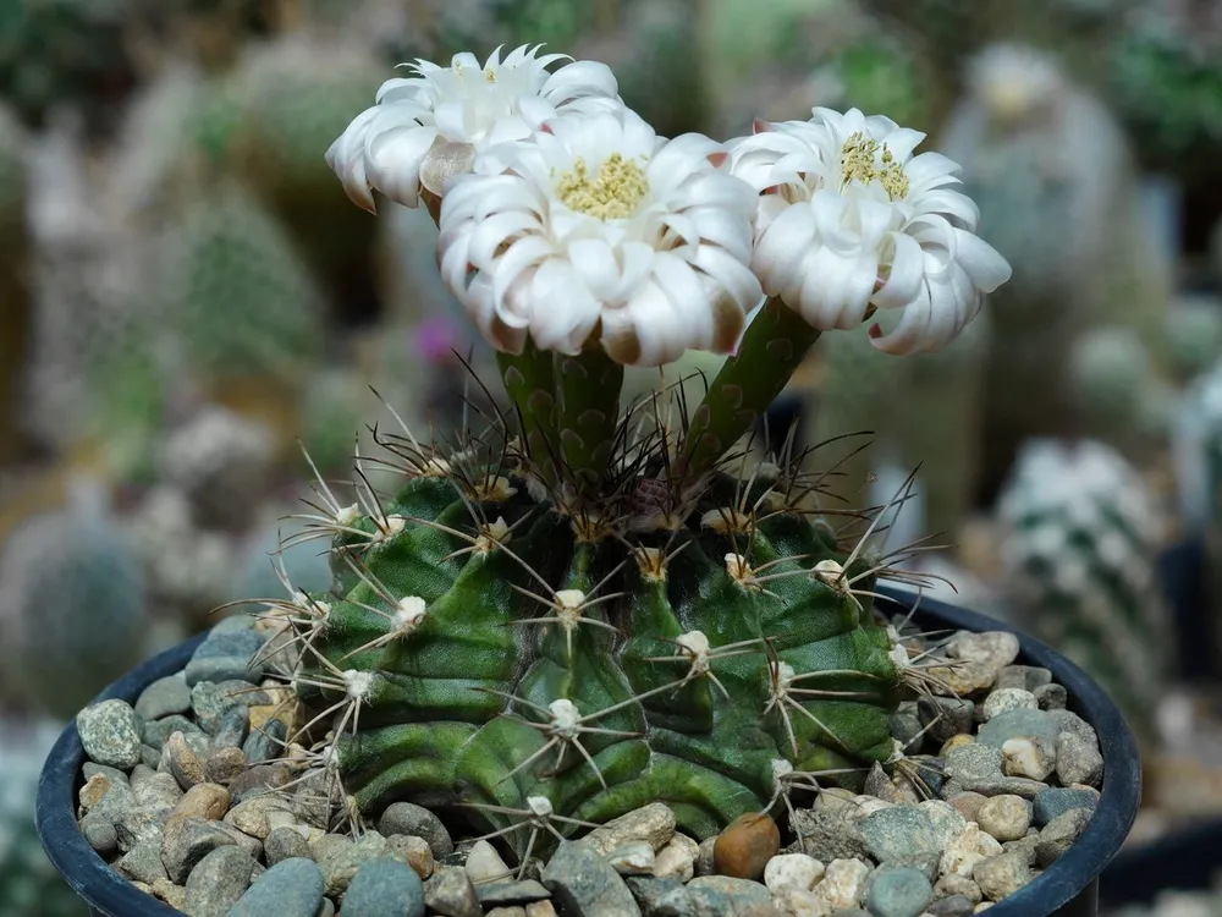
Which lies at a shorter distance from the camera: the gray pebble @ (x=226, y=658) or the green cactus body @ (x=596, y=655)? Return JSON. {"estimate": "green cactus body"}
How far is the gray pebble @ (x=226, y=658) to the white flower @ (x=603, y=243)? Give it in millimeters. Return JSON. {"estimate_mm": 115}
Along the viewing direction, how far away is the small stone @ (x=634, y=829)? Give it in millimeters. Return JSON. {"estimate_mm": 296}
